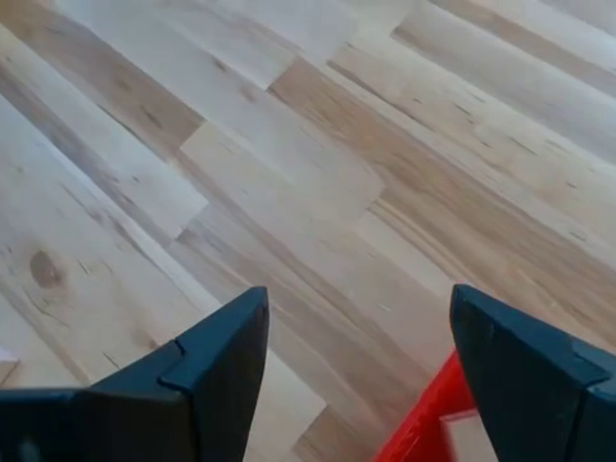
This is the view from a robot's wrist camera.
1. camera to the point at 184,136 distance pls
In camera coordinates, the point at 184,136 has a depth of 0.310 meters.
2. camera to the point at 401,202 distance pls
In camera coordinates, the point at 401,202 has a depth of 0.266 meters.
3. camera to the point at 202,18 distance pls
In camera coordinates, the point at 202,18 has a depth of 0.344 meters.
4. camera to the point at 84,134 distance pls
In camera coordinates, the point at 84,134 has a depth of 0.326 meters.
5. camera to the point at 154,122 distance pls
In camera coordinates, the point at 154,122 has a depth of 0.318 meters.
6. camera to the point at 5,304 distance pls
In camera coordinates, the point at 5,304 has a depth of 0.289 meters.
